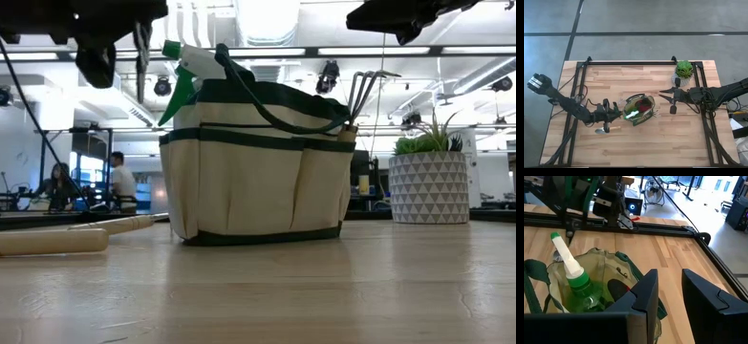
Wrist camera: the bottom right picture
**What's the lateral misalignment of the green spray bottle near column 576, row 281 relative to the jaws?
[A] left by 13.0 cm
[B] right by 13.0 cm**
[A] left by 13.0 cm

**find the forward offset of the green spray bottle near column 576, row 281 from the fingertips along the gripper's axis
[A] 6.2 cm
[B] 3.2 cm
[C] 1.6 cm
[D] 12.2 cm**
[D] 12.2 cm

